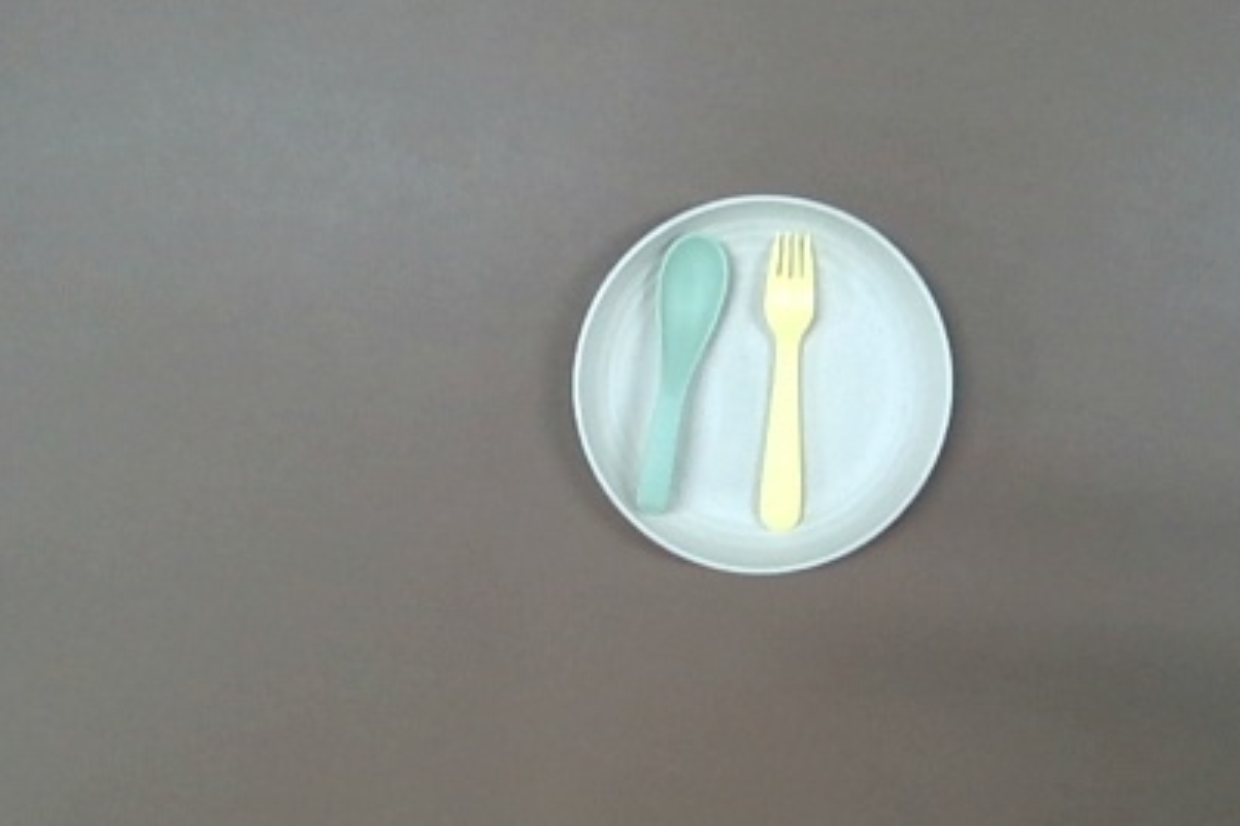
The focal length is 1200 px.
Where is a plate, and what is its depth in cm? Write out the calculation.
Location: (882, 344)
Edge pixels: (573, 385), (953, 385)
Apparent span = 953 - 573 = 380 px
Real span ≈ 20.3 cm
Depth = focal length × real span / apparent span = 1200 × 20.3 / 380 = 64.1 cm
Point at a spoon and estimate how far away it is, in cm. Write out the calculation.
Location: (675, 360)
Edge pixels: (672, 493), (696, 237)
Apparent span = √((696 - 672)² + (493 - 237)²) = 257 px
Real span ≈ 13.8 cm
Depth = focal length × real span / apparent span = 1200 × 13.8 / 257 = 64.4 cm
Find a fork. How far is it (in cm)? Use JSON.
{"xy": [780, 372], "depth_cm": 64.6}
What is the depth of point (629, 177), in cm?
64.1
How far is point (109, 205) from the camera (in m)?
0.653
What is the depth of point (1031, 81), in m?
0.625
